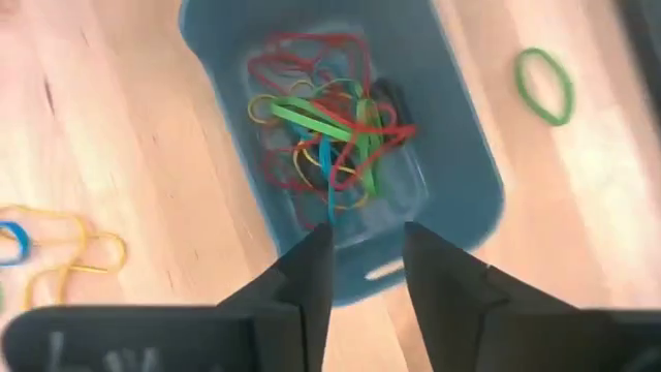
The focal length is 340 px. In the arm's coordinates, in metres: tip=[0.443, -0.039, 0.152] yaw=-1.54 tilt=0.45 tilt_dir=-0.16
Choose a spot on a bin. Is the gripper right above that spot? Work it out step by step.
Bin: pixel (455, 155)
Spot straight below the gripper: (325, 227)
Gap right in the picture: about 0.086 m
Gap up in the picture: about 0.050 m
Picture right, in the arm's axes = (cos(yaw), sin(yaw)) = (cos(-1.54), sin(-1.54)) = (0.031, -1.000)
Picture up, in the arm's axes = (-sin(yaw), cos(yaw)) = (1.000, 0.031)
Move = gap right * picture right + gap up * picture up = 0.086 * (0.031, -1.000) + 0.050 * (1.000, 0.031) = (0.053, -0.084) m
New position = tip + move = (0.443, -0.039) + (0.053, -0.084) = (0.496, -0.123) m
Length of the move = sqrt(0.053^2 + (-0.084)^2) = 0.099 m
Lined up (within 0.02 m)? 0.099 >= 0.02, so no
